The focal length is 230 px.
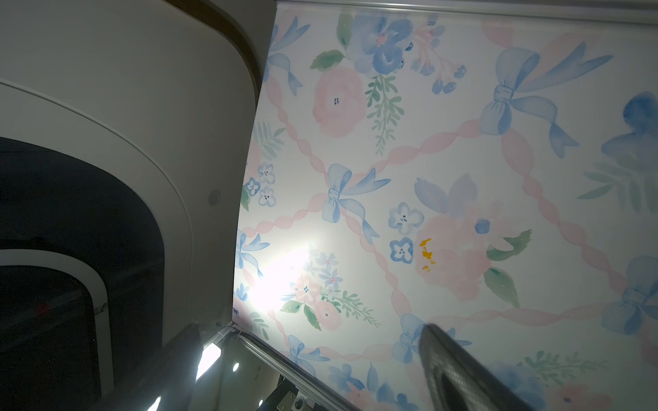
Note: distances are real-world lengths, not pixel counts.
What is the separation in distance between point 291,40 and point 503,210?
2.009 feet

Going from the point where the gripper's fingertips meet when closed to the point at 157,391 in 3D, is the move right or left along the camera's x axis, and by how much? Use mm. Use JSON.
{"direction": "left", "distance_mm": 45}

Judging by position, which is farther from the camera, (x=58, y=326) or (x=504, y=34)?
(x=58, y=326)

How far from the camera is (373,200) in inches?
22.14

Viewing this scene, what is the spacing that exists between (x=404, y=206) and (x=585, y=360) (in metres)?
0.43

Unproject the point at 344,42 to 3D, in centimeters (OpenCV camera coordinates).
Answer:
(7.8, -36.1, 54.1)

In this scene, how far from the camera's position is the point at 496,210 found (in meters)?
0.47

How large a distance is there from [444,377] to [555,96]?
1.853 feet

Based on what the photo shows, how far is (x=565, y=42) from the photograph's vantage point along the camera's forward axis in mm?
393

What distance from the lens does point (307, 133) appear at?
0.61 metres

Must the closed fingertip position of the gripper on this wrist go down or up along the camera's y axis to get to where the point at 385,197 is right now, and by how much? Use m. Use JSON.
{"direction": "up", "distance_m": 0.068}

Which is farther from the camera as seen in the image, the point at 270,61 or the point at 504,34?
the point at 270,61

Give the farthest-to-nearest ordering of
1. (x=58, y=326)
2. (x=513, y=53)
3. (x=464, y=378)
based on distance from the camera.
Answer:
(x=58, y=326), (x=513, y=53), (x=464, y=378)

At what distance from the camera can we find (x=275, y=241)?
2.311 ft

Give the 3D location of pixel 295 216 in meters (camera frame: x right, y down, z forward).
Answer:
(-0.045, 0.028, 0.655)

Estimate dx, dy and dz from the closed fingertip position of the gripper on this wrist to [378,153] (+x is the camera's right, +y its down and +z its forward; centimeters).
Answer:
(16.0, -16.7, 44.8)

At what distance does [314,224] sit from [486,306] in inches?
16.83

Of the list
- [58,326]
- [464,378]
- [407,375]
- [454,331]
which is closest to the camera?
[464,378]

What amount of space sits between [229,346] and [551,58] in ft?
3.74

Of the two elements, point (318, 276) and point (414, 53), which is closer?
point (414, 53)

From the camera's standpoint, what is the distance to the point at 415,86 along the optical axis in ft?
1.62

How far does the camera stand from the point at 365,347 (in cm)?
65.2

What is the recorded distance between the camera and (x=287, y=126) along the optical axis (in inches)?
24.62

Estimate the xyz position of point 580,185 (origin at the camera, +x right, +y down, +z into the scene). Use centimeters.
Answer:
(48.4, -3.4, 41.4)

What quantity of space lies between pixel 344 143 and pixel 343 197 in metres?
0.13

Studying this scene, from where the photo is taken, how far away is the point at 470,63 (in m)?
0.45

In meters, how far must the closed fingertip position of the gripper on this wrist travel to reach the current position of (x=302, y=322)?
0.71
